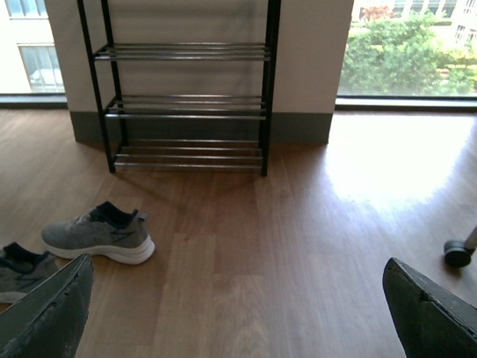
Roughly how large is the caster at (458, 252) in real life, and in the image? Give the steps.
Physical size ~ 6.2 cm
Edges: (458, 240), (458, 267)
Size in pixels = 267 - 240 = 27 px
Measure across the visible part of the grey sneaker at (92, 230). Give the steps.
Physical size ~ 23.0 cm
Edges: (46, 226), (150, 235)
Size in pixels = sqrt((150 - 46)**2 + (235 - 226)**2) = 104 px
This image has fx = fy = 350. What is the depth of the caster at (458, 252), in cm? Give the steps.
Distance from the camera = focal length * physical size / size in pixels = 350 * 6.2 / 27 = 80.4 cm
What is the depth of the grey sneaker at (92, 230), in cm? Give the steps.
Distance from the camera = focal length * physical size / size in pixels = 350 * 23.0 / 104 = 77.4 cm
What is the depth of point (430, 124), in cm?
143.5
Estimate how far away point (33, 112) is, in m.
1.57
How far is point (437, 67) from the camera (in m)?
1.56
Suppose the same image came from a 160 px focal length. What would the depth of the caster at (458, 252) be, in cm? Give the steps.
Distance from the camera = focal length * physical size / size in pixels = 160 * 6.2 / 27 = 36.7 cm
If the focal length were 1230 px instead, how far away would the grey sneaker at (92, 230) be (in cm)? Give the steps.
Distance from the camera = focal length * physical size / size in pixels = 1230 * 23.0 / 104 = 272.0 cm
